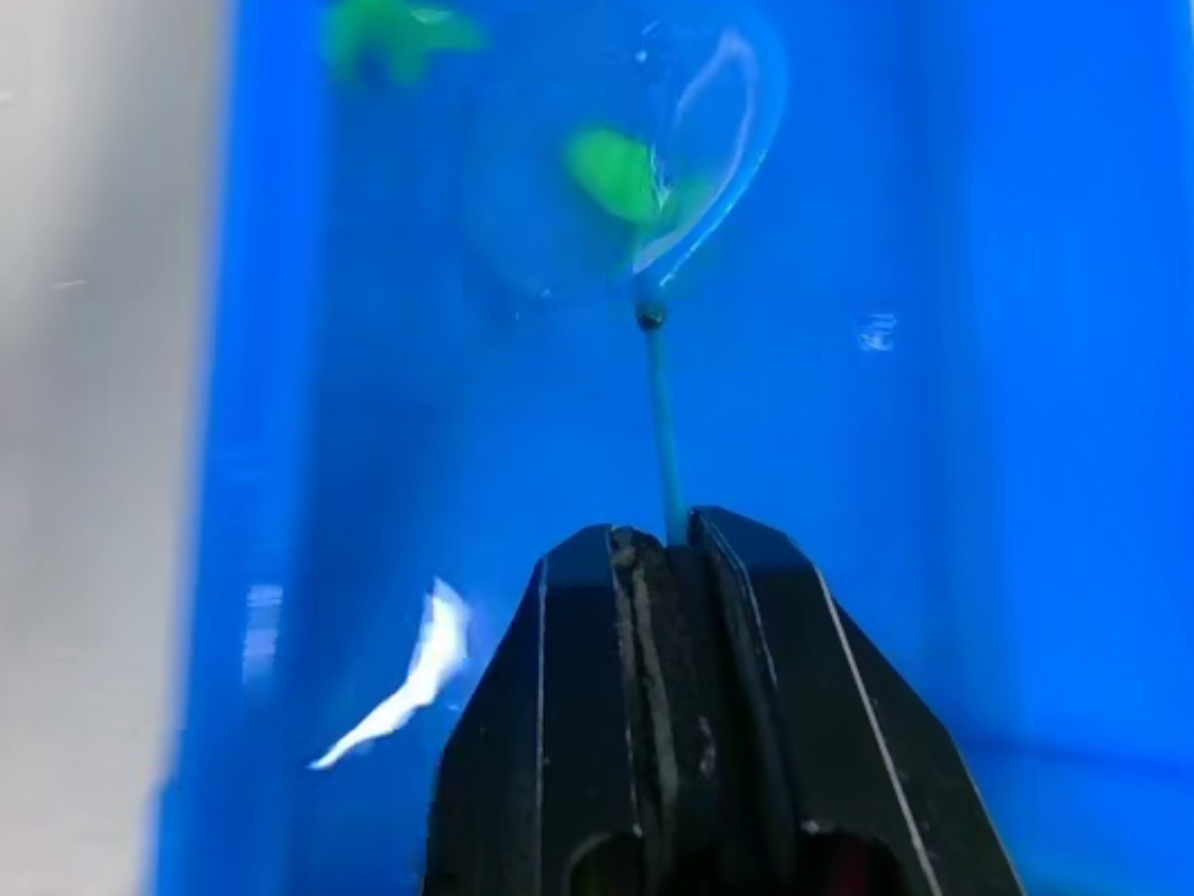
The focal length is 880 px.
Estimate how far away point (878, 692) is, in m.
0.063
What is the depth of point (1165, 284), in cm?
16.8
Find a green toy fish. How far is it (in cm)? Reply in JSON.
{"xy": [611, 171], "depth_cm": 15.8}
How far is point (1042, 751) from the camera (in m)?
0.179
